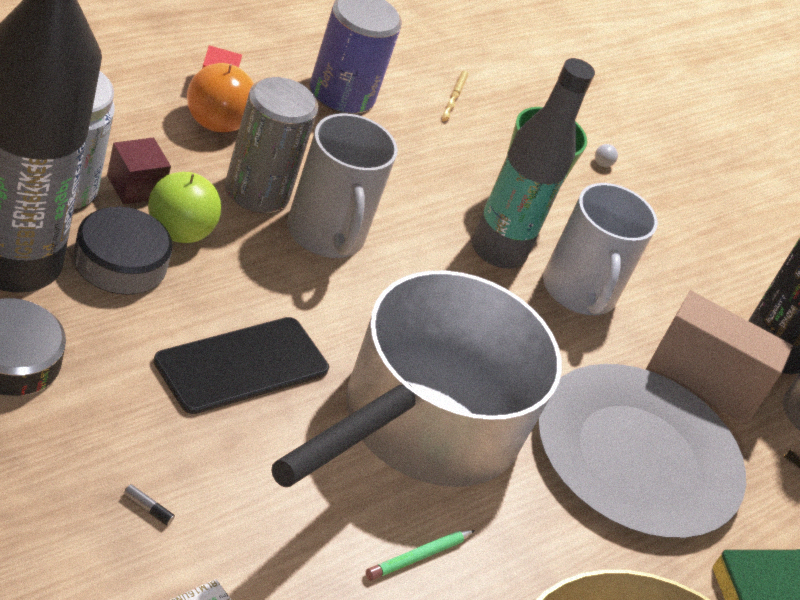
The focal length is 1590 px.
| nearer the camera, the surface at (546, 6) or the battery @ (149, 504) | The battery @ (149, 504). |
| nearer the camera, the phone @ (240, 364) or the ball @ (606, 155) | The phone. |
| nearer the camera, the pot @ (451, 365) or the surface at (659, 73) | The pot @ (451, 365). |
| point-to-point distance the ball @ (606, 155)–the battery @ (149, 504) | 0.72 meters. |
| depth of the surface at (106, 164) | 1.53 meters. |
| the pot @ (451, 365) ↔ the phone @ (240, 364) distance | 0.20 meters. |
